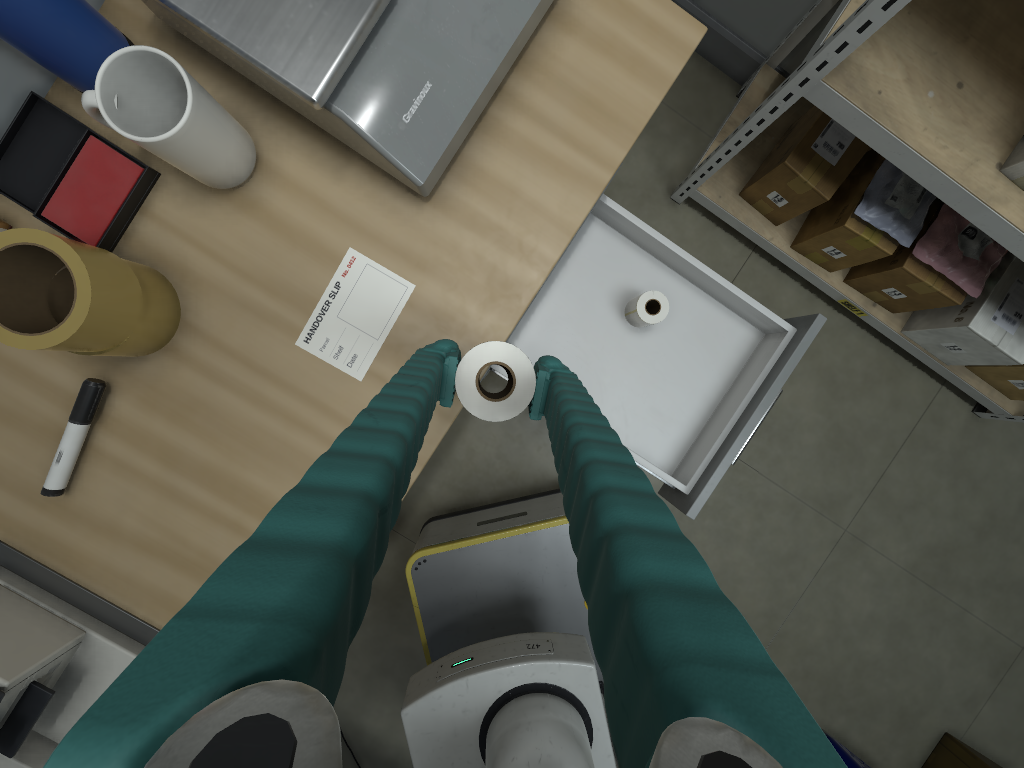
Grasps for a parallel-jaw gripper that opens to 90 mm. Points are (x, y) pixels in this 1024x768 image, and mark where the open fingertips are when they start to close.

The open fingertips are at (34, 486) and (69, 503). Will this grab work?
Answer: No

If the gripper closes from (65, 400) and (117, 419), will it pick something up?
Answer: Yes

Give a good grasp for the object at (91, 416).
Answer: [[67, 404], [112, 423]]

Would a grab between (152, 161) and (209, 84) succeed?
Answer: Yes

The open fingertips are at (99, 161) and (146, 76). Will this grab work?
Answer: No

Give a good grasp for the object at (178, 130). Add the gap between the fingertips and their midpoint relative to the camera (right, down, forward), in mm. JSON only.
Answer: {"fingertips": [[144, 155], [202, 78]], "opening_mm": 90, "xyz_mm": [-315, -248, 352]}

